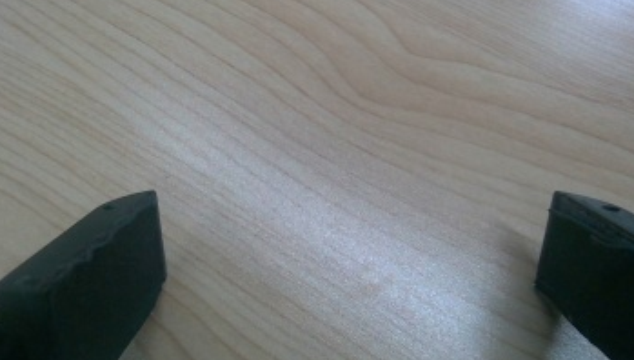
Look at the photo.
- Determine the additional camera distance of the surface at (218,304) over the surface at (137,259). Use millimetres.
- Around 21 mm, I think.
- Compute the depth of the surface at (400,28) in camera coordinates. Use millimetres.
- Approximately 136 mm.
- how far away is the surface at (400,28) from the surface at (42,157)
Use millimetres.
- I get 120 mm.
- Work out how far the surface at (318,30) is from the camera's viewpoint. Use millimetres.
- 136 mm from the camera.
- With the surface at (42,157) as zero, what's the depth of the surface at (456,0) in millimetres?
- Looks like 29 mm.
